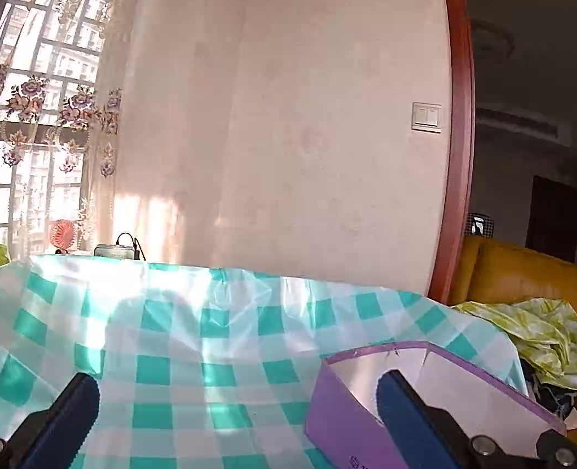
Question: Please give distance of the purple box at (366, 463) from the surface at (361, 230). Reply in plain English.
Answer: approx 29.7 inches

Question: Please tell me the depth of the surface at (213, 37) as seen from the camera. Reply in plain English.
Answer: Depth: 41.6 inches.

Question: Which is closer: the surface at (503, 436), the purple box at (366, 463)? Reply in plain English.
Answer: Going with the purple box at (366, 463).

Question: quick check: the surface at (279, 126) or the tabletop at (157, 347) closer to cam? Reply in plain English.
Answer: The tabletop at (157, 347) is nearer.

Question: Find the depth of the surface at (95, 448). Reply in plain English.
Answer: 11.8 inches from the camera.

